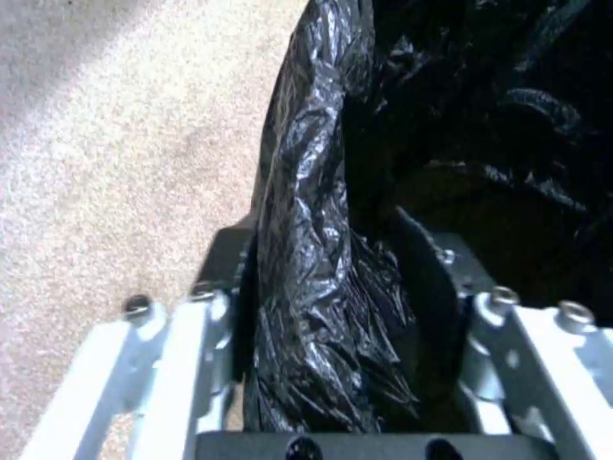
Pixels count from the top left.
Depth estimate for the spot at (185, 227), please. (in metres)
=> 0.342
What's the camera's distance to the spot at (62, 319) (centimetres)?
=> 28.7
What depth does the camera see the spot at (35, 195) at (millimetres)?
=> 310
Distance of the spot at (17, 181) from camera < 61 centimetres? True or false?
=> true
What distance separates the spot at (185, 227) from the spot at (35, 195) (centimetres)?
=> 14.5
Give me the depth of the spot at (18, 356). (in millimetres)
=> 275
